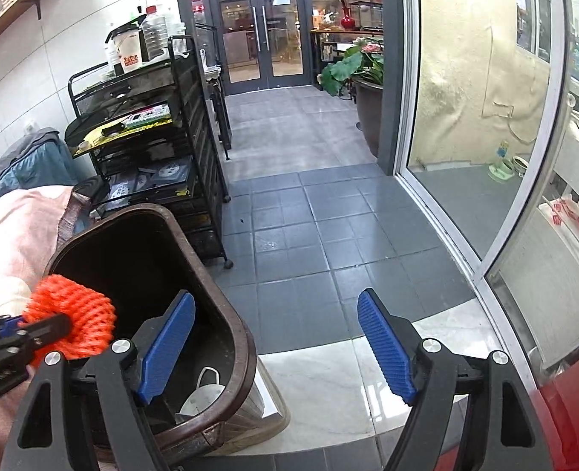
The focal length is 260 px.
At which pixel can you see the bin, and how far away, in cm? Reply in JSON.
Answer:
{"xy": [230, 335], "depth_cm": 20.0}

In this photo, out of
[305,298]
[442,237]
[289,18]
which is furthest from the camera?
[289,18]

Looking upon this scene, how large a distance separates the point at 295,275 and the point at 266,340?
29.4cm

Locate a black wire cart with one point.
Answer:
(149, 156)

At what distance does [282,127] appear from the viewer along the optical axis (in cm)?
246.2

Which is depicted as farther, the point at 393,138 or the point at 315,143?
the point at 315,143

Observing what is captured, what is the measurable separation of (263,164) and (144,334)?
194.2 cm

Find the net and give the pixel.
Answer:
(72,318)

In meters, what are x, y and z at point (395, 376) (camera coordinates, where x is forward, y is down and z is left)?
(0.073, 0.047, -0.036)

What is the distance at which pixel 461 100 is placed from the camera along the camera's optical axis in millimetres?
1121

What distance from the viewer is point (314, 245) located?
1.15m

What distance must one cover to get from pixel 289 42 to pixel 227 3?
1.20 m

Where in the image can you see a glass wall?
[490,122]

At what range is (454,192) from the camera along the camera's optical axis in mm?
1210

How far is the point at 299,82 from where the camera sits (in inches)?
146.30

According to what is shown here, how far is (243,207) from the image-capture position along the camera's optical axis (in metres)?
1.39

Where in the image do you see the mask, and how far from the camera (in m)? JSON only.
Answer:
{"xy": [204, 394], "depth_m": 0.390}

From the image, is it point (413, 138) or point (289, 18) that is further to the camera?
point (289, 18)

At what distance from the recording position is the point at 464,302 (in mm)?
845

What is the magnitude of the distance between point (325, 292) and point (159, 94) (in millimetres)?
877

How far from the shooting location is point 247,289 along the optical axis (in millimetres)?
1006

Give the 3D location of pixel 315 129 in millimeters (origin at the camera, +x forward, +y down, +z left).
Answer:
(2352, -1002, -258)
